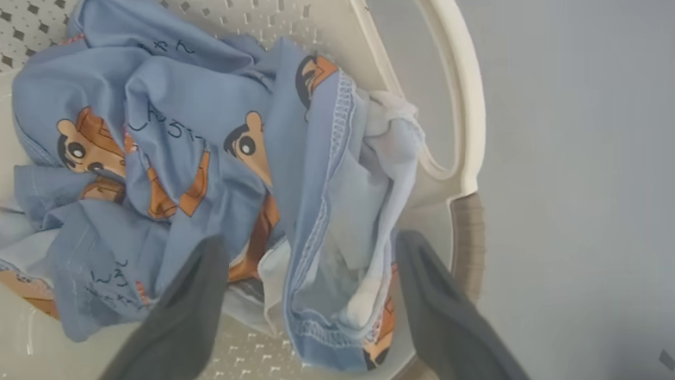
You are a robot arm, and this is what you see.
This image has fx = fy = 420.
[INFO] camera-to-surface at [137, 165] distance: 8.3 in
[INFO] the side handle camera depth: 5.9 in
